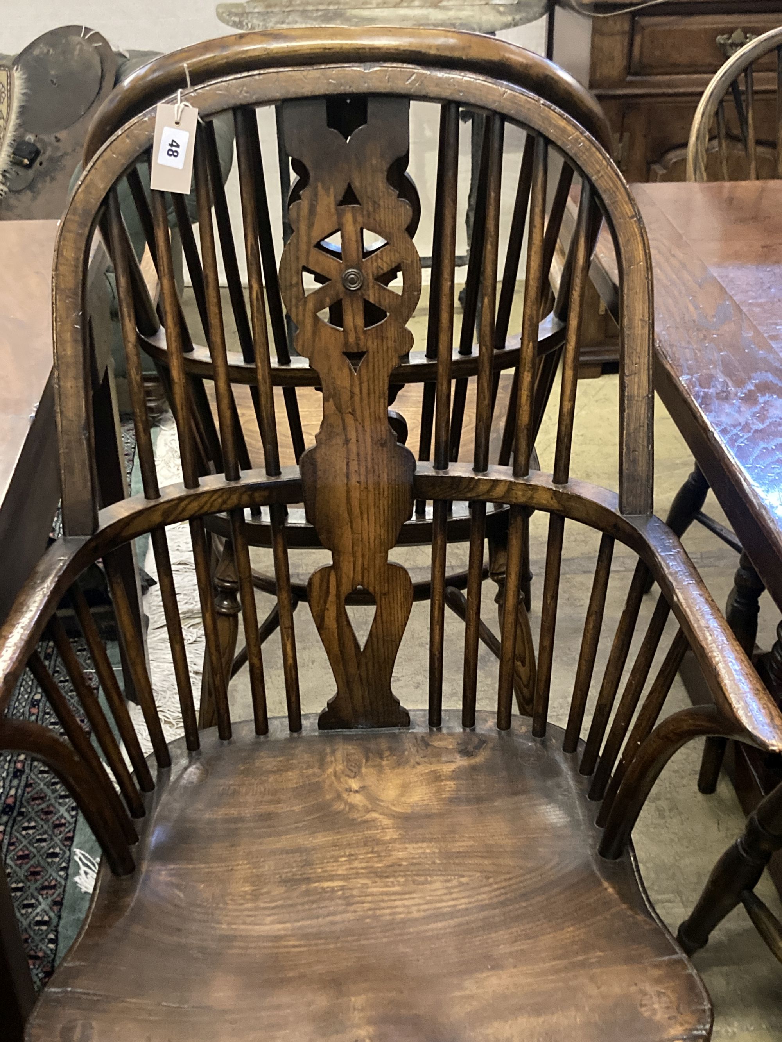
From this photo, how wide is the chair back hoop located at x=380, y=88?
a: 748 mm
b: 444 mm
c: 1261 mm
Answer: b
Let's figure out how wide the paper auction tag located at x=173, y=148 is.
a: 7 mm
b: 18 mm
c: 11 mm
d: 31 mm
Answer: d
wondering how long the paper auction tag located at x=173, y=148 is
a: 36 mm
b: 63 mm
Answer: b
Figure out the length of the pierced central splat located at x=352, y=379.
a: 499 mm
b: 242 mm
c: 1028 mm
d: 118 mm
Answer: a
